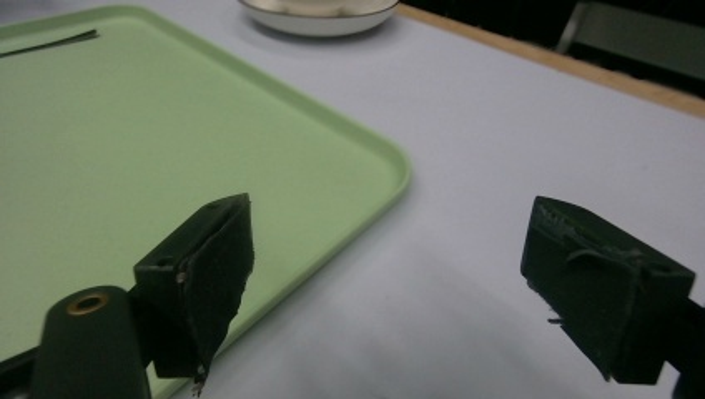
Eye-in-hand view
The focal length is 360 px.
- Please estimate how far the point at (685, 67) lies from the spoon handle at pixel (50, 44). [cm]
- Estimated: 178.7 centimeters.
- Is the separation between the spoon handle at pixel (50, 44) and the camera under 50 centimeters?
- yes
- Tell me the distance from the viewpoint to the point at (665, 306). [cm]
- Close to 6.3 centimeters.
- what is distance between the point at (665, 306) and the point at (474, 130)
[cm]
- That's roughly 22.5 centimeters.
